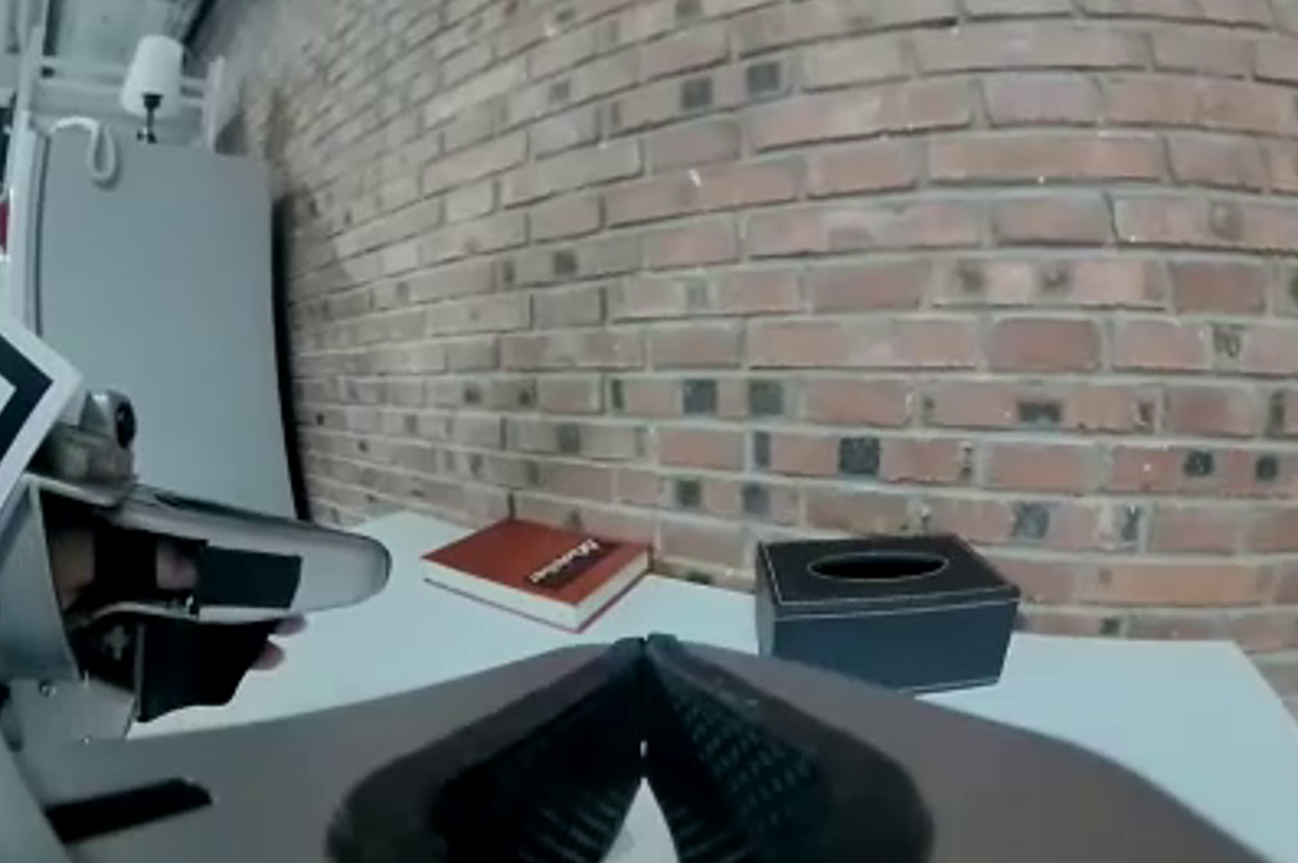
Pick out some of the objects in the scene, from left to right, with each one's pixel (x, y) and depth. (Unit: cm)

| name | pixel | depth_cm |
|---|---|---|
| red book | [554, 576] | 52.4 |
| black tissue box | [897, 612] | 33.3 |

